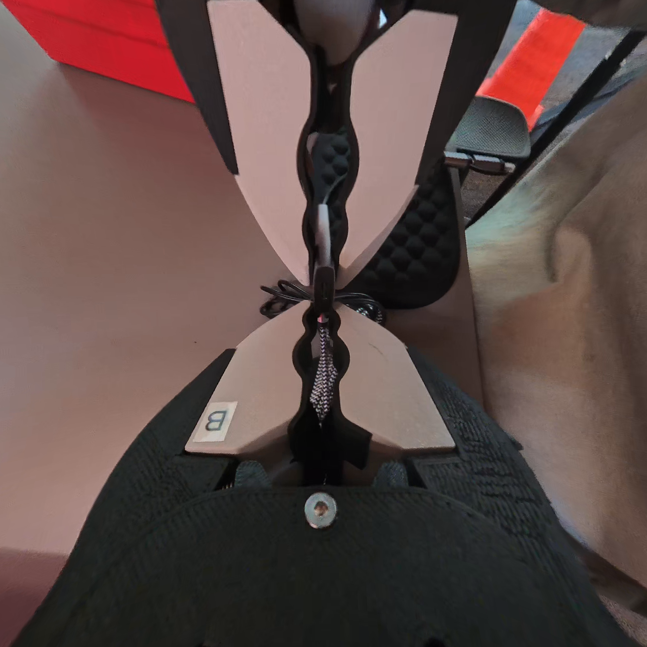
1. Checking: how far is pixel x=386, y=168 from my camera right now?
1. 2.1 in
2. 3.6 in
2.
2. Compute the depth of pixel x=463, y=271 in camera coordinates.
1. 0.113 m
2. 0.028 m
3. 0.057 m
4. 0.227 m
4.
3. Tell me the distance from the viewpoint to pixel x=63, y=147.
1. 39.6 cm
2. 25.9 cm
2.
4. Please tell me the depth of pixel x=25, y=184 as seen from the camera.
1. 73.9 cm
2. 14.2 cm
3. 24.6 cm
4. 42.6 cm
3.
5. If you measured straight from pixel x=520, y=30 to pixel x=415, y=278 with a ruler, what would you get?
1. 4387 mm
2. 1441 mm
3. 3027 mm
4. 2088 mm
4.
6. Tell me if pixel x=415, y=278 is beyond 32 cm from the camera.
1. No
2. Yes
1.
